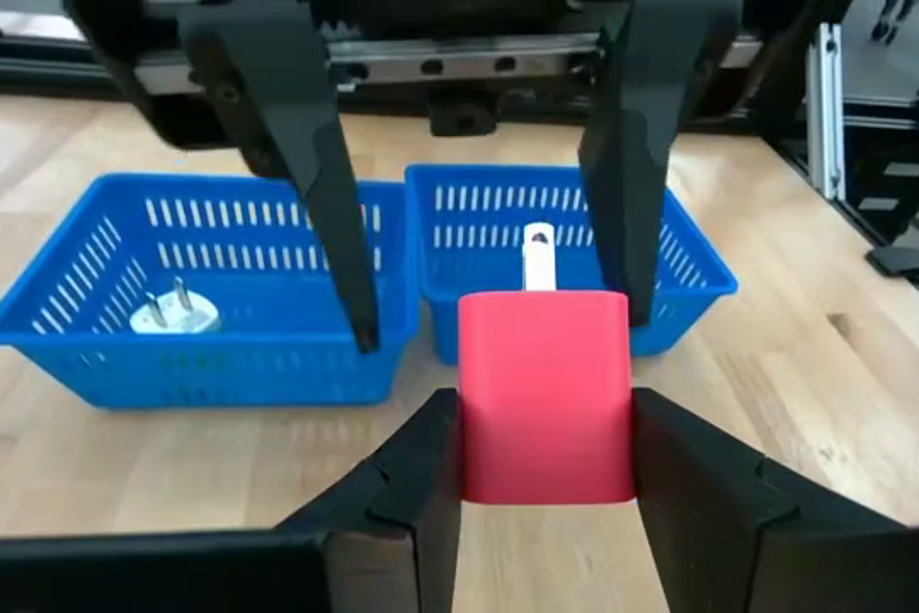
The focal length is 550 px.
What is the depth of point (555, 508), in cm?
22.9
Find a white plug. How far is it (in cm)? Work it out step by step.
Position in the image: (172, 314)
Edge pixels: (142, 305), (215, 305)
Apparent size = 215 - 142 = 73 px
True size ~ 2.9 cm
Distance = focal length * true size / apparent size = 550 * 2.9 / 73 = 21.8 cm
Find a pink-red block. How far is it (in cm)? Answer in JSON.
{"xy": [542, 383], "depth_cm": 9.8}
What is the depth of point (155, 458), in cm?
22.3
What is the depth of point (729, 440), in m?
0.08
